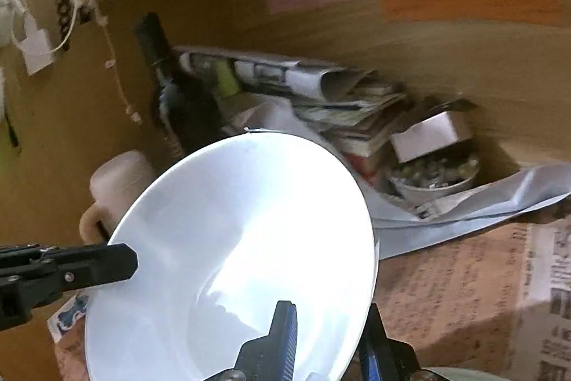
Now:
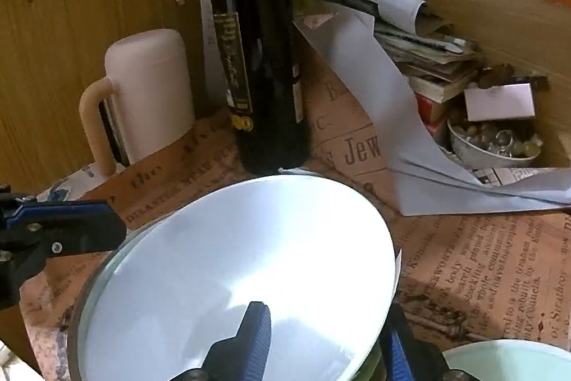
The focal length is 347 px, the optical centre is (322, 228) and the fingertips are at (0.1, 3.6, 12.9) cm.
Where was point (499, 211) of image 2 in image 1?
[442, 241]
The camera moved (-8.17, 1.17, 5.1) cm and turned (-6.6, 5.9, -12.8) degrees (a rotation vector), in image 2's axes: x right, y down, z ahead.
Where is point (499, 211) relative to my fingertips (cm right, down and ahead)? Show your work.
In image 1: (442, 241)
Lens distortion: too large to triangulate
Estimated depth ≈ 28.4 cm
Right of the camera ≈ 16.0 cm
Down from the camera ≈ -1.6 cm
Offset = (right, down, depth) - fingertips = (16.0, -1.6, 28.4) - (0.1, 3.6, 12.9) = (15.9, -5.2, 15.5) cm
Is that point where the fingertips would close? no
